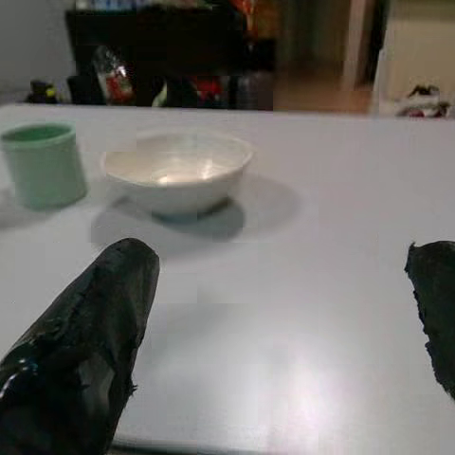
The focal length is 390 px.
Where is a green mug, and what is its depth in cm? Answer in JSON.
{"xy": [42, 154], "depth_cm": 39.9}
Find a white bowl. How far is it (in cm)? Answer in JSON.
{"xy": [176, 172], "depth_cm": 44.9}
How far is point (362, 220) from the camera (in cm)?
40.3
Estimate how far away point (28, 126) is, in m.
0.441
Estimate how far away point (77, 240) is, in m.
0.384
